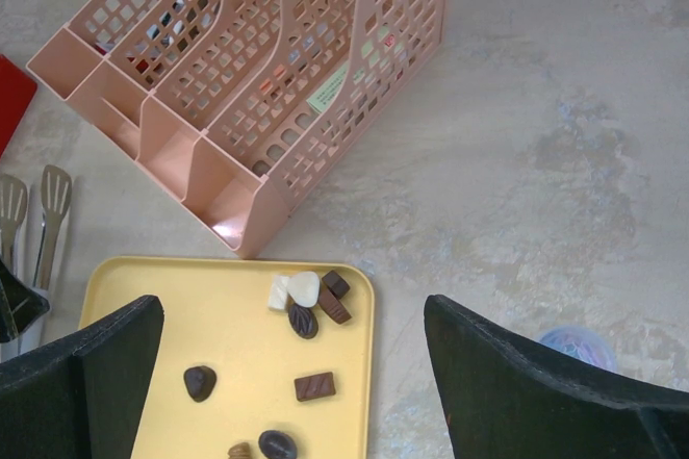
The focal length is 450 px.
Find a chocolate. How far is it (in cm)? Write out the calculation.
Location: (314, 387)
Endpoints: (296, 390), (333, 382)
Span in pixels = √((333 - 296)² + (390 - 382)²) = 38 px
Actual span ≈ 3.5 cm
Distance = focal length · actual span / span in pixels = 450 · 3.5 / 38 = 41.4 cm
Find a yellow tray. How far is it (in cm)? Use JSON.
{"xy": [228, 335], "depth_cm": 44.8}
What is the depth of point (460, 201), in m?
0.436
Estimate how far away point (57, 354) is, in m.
0.093
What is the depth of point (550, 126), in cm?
43.6
